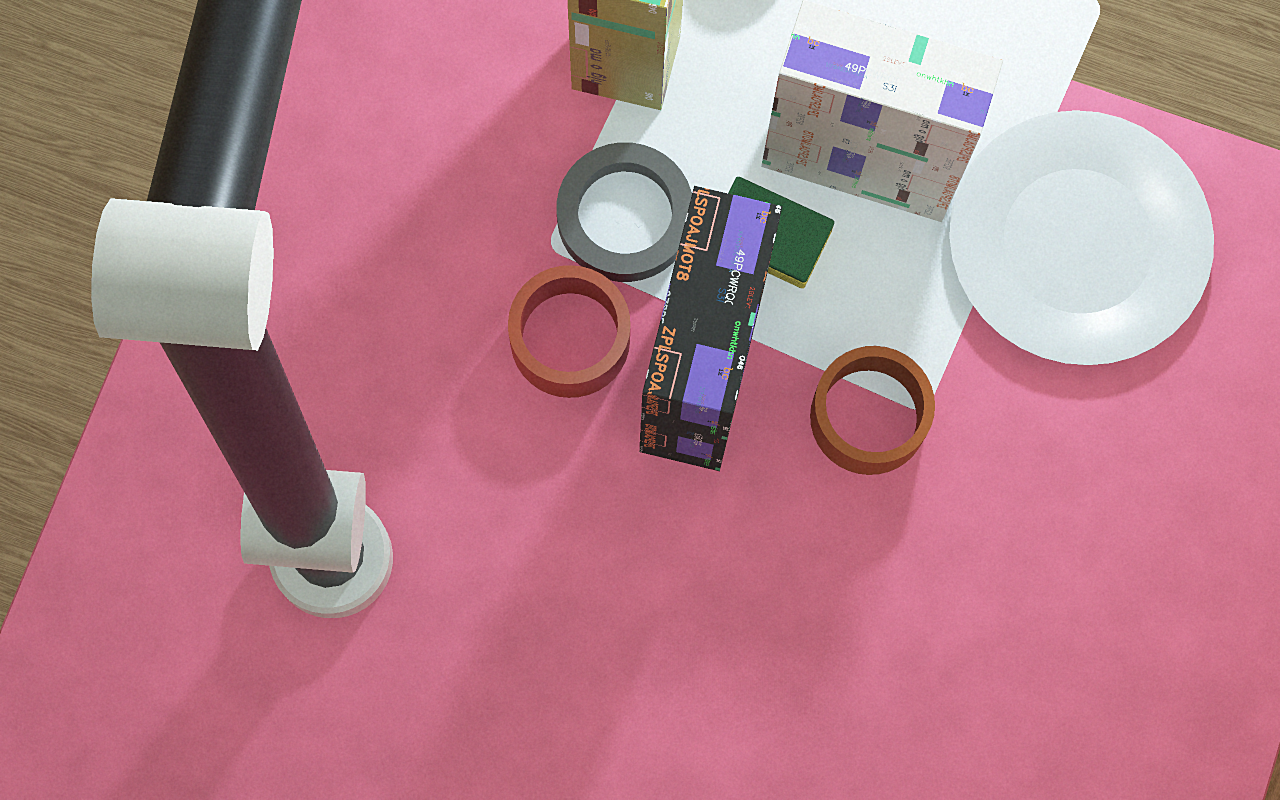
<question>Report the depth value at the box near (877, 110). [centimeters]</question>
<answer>About 178 centimetres</answer>
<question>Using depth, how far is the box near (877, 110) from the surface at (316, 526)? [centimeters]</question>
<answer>About 51 centimetres</answer>
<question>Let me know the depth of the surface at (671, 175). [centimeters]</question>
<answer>About 195 centimetres</answer>
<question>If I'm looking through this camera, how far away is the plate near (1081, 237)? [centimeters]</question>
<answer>About 197 centimetres</answer>
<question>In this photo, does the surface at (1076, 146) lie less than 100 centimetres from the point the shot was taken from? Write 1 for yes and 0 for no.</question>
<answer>0</answer>
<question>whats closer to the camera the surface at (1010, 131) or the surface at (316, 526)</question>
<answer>The surface at (316, 526)</answer>
